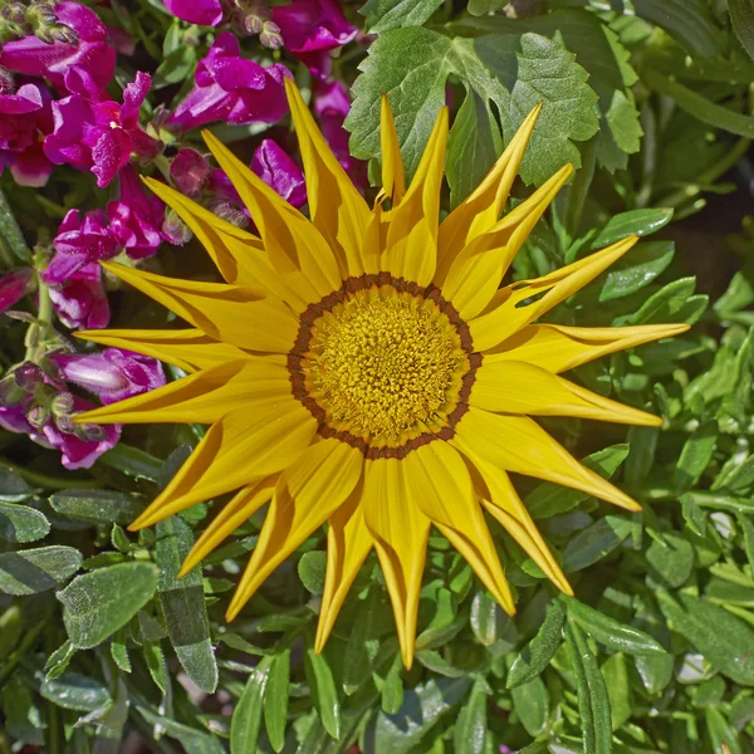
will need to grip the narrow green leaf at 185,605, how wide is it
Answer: Probably around 0.7 cm.
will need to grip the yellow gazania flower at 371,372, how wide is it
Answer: Probably around 8.4 cm.
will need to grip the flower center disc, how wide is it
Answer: Probably around 2.6 cm.
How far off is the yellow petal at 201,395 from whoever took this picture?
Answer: It's roughly 19.8 cm from the lens.
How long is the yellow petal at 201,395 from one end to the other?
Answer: My estimate is 3.0 cm.
